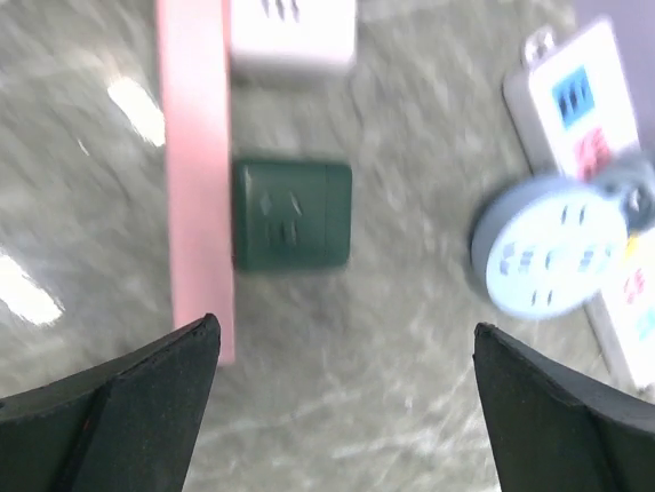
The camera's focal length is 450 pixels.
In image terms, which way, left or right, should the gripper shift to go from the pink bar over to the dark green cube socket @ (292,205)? right
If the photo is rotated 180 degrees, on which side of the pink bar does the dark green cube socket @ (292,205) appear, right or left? left
